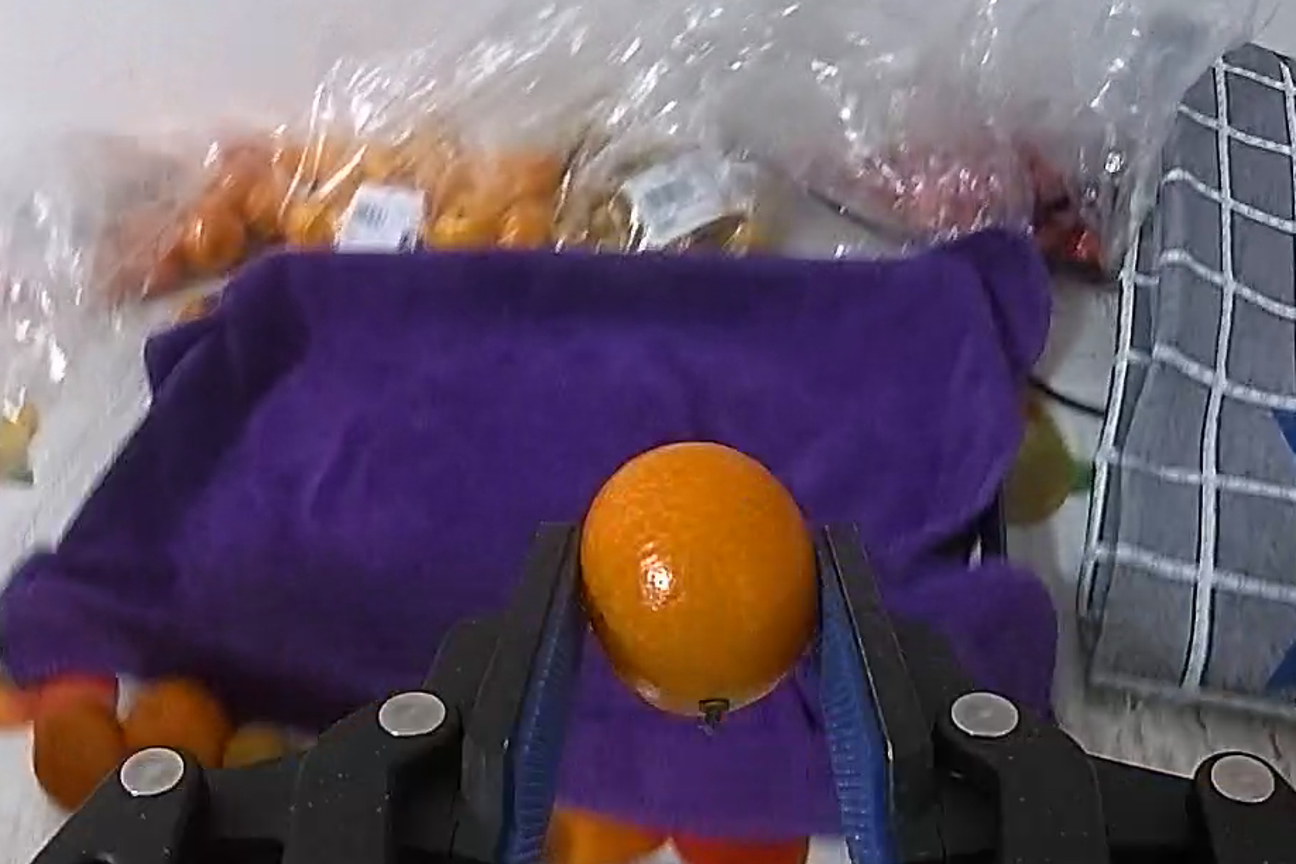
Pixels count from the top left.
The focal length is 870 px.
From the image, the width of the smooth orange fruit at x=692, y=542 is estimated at 3.0 cm.
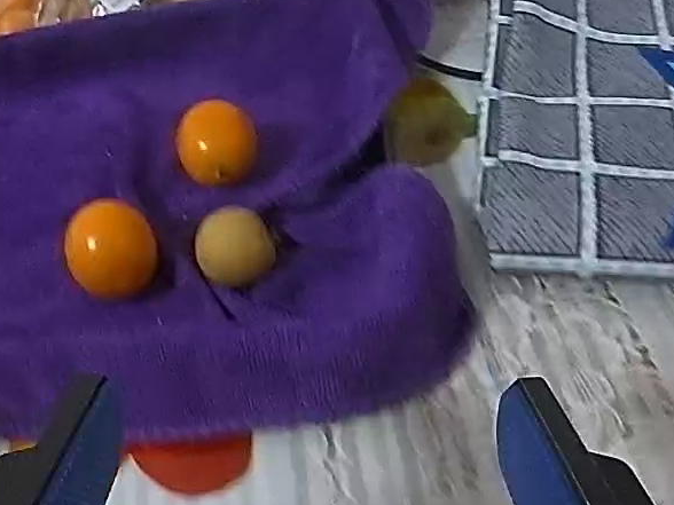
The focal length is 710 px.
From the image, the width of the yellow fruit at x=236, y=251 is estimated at 2.6 cm.
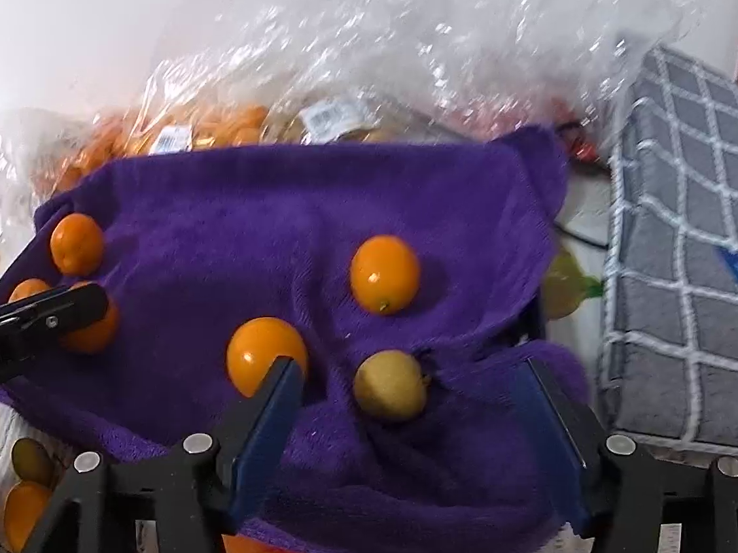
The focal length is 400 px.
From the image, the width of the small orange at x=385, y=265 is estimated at 3.1 cm.
